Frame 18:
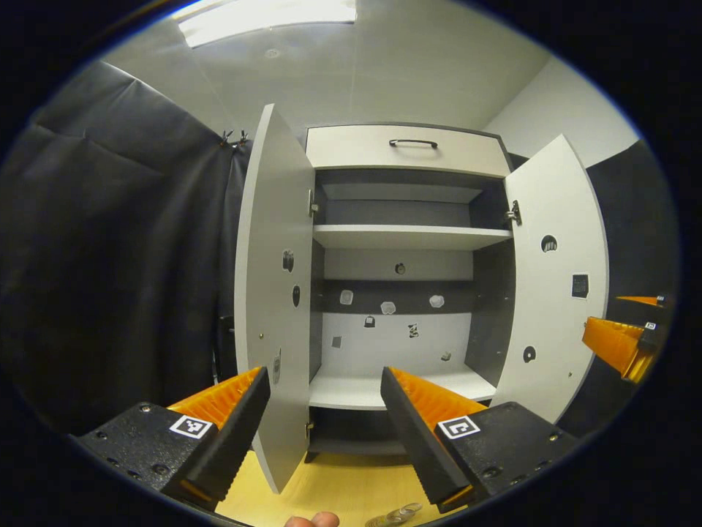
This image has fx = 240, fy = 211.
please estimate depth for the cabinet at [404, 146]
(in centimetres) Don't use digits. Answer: forty-six centimetres
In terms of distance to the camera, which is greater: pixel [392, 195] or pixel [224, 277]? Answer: pixel [224, 277]
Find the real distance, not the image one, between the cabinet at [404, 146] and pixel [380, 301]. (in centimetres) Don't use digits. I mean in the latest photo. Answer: forty-eight centimetres
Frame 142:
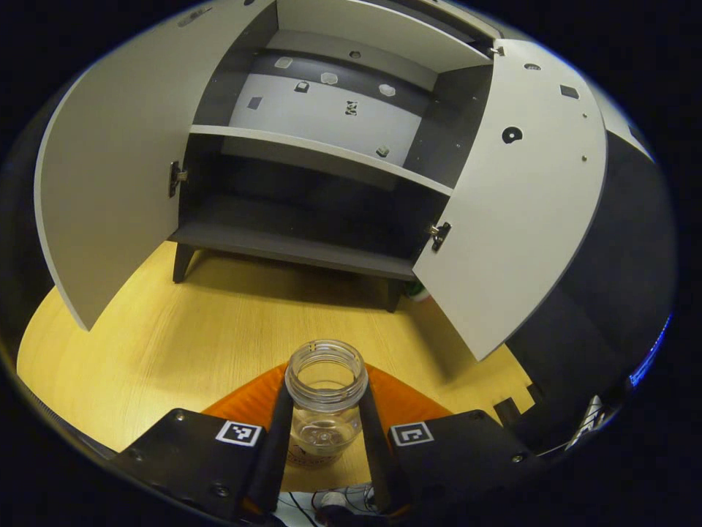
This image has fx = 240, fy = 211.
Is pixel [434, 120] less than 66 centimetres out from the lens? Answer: yes
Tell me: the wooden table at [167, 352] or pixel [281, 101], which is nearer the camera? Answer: the wooden table at [167, 352]
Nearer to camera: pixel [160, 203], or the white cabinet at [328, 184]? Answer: pixel [160, 203]
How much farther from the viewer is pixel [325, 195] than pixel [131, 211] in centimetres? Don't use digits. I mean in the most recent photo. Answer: forty-two centimetres
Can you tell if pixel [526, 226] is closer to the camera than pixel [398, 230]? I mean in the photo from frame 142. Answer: yes
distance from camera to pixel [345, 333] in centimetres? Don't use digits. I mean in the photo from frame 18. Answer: sixty-seven centimetres
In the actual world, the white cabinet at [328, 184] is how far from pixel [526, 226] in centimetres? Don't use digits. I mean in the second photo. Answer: forty-six centimetres
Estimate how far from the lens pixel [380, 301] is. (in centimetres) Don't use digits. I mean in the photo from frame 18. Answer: sixty-eight centimetres
